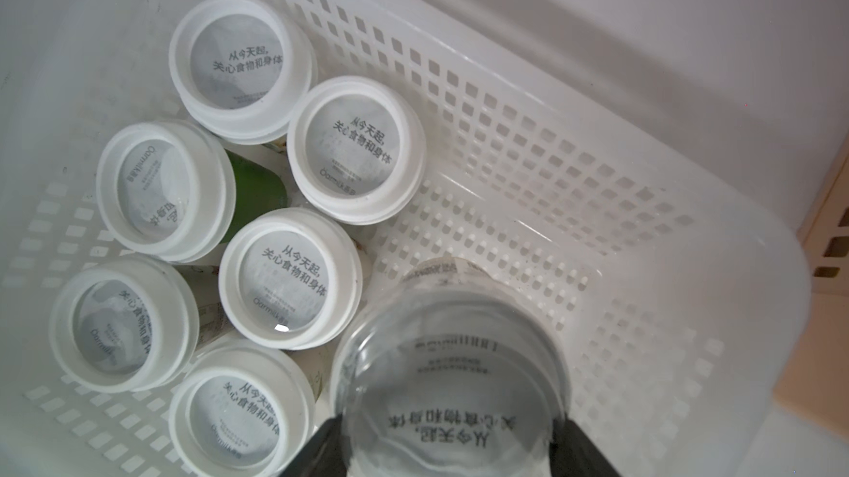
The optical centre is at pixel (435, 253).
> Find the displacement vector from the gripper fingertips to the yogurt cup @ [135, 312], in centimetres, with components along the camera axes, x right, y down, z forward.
(-17.2, -1.9, 8.6)
